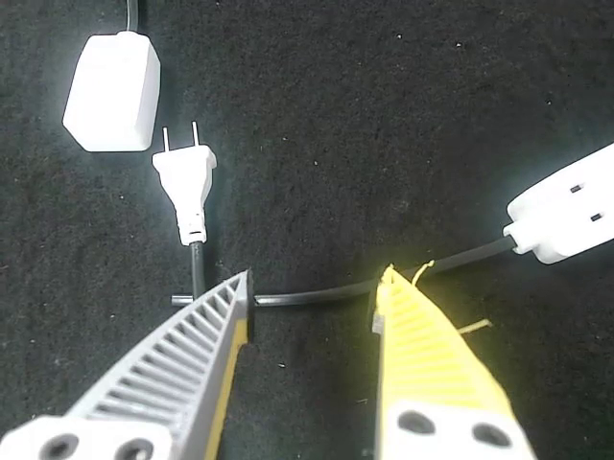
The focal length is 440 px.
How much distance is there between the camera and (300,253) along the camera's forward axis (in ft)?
0.588

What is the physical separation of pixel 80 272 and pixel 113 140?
0.189 feet

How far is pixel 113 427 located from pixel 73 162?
160 millimetres

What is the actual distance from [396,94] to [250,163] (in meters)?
0.076

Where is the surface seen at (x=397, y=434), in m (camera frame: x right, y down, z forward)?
(0.017, 0.036, 0.074)

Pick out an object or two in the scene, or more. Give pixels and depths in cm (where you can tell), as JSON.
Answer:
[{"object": "white outlet block", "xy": [110, 79], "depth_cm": 19.1}, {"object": "loose white two-prong plug", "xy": [185, 182], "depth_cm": 17.8}, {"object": "tabletop", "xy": [403, 115], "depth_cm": 20.0}, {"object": "black cable", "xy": [307, 295]}]

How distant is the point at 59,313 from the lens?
0.579ft

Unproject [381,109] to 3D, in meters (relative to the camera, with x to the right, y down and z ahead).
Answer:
(0.039, -0.053, 0.202)

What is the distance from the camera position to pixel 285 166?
0.194 meters

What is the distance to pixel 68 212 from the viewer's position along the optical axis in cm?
19.3

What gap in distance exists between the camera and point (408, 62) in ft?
0.689

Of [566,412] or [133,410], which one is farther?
[566,412]

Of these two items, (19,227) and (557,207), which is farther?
(19,227)

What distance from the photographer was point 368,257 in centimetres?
17.7

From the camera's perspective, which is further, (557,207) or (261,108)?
(261,108)

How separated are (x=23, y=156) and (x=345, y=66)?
0.158 meters

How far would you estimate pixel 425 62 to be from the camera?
209 millimetres

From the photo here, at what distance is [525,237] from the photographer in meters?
0.165
